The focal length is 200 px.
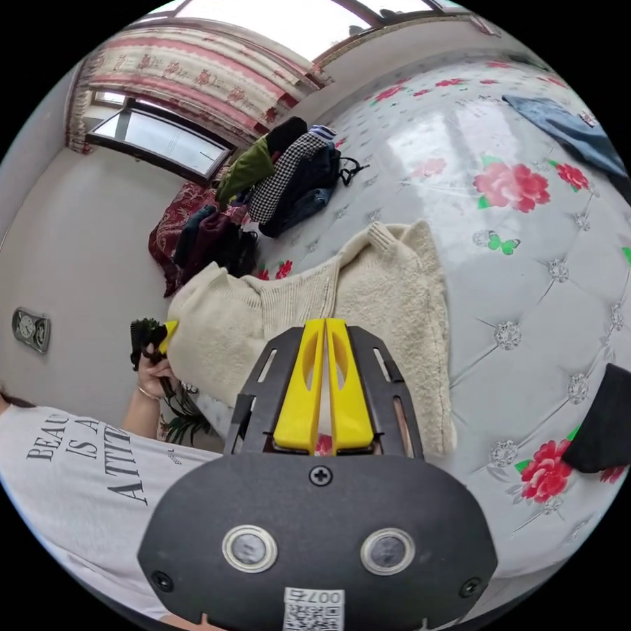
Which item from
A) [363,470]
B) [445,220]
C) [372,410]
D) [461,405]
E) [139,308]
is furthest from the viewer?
[139,308]

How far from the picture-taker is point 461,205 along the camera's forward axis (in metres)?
0.296

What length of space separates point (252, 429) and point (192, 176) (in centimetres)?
226.2

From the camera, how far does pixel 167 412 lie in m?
1.451

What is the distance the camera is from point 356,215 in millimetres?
519

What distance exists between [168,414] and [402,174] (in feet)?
7.929

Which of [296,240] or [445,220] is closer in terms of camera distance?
[445,220]

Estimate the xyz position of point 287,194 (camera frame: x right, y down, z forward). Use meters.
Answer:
(-0.110, -0.489, 0.700)

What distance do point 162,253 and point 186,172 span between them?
842mm

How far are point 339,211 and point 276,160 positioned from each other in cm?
35.5

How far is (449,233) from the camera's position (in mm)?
304

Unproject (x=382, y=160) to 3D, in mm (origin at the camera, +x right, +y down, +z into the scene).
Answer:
(226, -518, 516)

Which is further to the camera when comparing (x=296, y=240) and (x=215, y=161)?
(x=215, y=161)

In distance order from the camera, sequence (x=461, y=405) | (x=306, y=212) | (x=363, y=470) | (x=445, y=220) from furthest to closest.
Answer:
(x=306, y=212)
(x=445, y=220)
(x=461, y=405)
(x=363, y=470)

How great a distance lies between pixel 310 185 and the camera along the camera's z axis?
64.2 cm

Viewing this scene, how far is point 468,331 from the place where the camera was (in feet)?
0.788

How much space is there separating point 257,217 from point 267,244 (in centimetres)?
18.5

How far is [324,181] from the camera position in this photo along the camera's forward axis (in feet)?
2.042

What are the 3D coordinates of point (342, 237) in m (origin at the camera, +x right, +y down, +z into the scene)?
(0.078, -0.221, 0.528)

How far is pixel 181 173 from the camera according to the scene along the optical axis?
1.323 metres

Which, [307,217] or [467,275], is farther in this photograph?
[307,217]

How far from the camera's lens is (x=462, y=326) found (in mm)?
250

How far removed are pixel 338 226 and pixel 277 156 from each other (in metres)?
0.416
